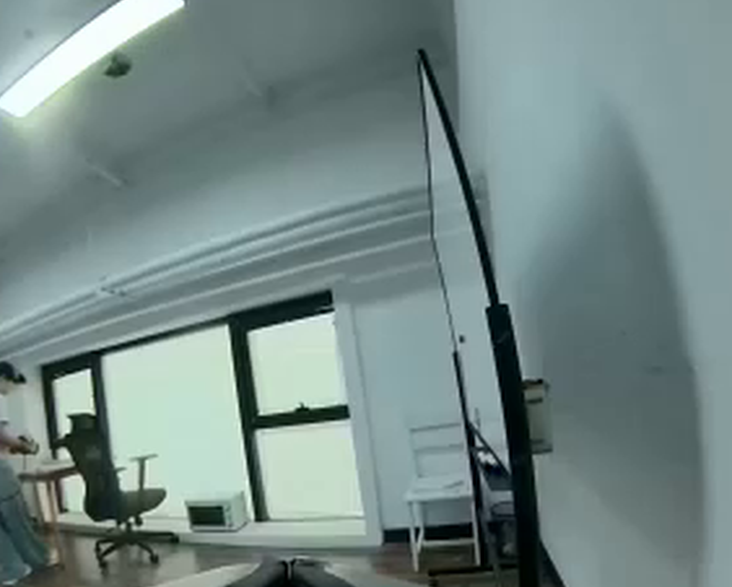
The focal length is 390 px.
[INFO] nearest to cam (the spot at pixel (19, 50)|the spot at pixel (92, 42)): the spot at pixel (92, 42)
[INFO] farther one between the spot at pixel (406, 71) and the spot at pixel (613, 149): the spot at pixel (406, 71)
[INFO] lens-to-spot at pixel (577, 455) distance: 1.23 meters
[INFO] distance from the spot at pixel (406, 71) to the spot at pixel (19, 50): 2.64 meters
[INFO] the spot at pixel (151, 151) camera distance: 3.17 meters
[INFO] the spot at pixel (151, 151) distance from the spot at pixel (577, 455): 3.73 meters
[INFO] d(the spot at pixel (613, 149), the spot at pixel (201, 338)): 3.16 meters
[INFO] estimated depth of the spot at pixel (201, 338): 3.17 meters
